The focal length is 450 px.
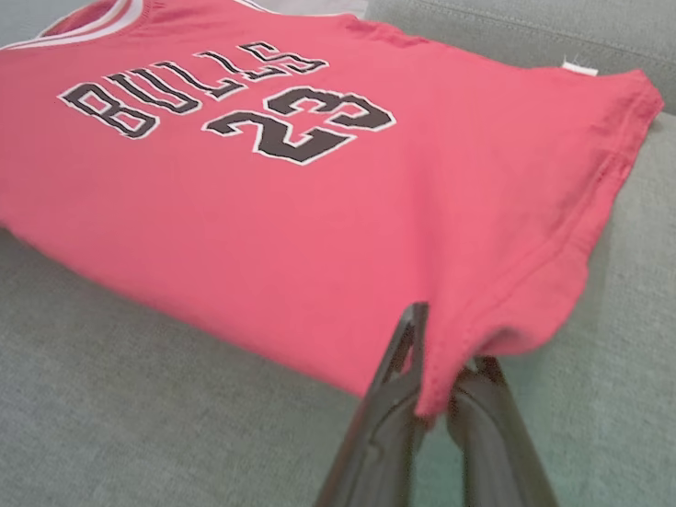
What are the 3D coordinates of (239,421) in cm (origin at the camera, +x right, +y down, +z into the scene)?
(-3.7, 6.4, 18.0)

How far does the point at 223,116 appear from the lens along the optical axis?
25.4cm

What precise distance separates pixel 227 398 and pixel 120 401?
0.042 metres

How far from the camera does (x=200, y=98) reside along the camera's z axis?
0.269 m

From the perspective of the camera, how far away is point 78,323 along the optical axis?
218mm

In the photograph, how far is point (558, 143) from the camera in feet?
0.684

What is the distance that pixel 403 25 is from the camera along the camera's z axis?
500 millimetres

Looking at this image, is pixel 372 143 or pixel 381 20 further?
pixel 381 20

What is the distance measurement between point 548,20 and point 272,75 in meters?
0.311

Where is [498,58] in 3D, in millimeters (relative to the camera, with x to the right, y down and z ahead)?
(164, -203, 456)

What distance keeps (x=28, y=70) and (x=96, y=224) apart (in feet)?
0.525

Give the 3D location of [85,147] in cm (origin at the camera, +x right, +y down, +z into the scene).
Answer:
(-11.5, -4.9, 23.9)

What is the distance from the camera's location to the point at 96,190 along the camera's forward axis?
8.44 inches

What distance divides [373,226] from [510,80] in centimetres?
15.4

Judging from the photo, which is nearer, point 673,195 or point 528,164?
point 528,164

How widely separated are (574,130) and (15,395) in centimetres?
27.8

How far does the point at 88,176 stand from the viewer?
0.731 ft

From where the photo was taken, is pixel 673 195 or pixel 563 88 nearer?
pixel 673 195

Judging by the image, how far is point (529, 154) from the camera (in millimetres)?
199

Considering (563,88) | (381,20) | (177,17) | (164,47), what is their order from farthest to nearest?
1. (381,20)
2. (177,17)
3. (164,47)
4. (563,88)

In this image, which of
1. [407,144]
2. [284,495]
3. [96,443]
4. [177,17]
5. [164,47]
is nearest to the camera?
[284,495]

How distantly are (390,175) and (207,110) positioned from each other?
0.114 m

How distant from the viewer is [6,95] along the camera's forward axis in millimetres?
279
